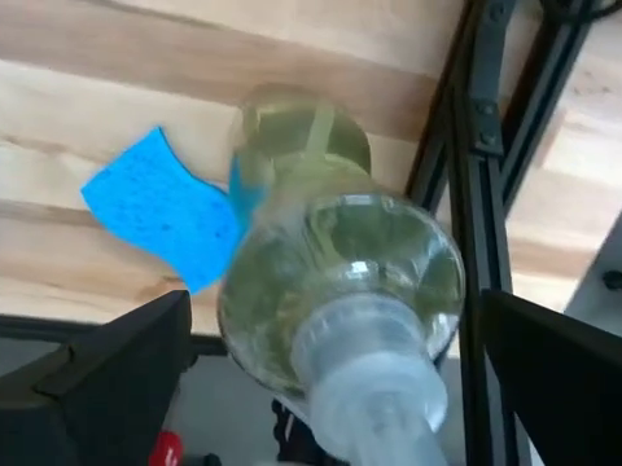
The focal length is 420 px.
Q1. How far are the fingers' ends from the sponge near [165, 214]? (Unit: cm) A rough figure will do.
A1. 20 centimetres

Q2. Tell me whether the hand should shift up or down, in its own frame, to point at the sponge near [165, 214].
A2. down

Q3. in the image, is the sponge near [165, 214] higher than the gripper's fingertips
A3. yes

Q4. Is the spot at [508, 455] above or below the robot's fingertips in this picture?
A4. below

